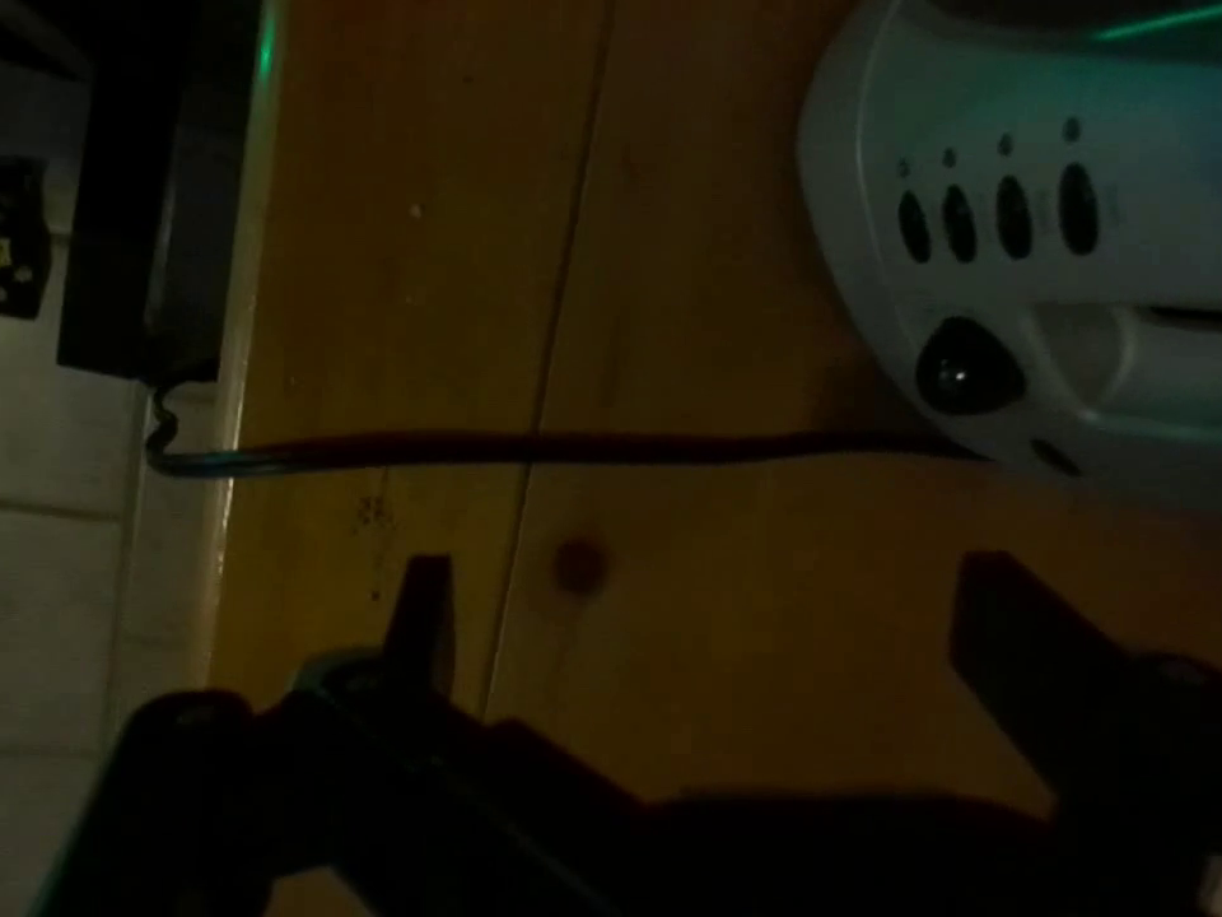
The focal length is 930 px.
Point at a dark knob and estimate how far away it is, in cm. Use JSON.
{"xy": [971, 368], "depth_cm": 21.5}
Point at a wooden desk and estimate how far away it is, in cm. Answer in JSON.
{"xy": [401, 317], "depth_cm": 25.0}
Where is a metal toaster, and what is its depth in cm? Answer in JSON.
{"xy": [1165, 274], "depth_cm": 16.4}
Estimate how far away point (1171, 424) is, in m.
0.193
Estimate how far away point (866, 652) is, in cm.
30.4
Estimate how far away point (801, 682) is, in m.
0.301
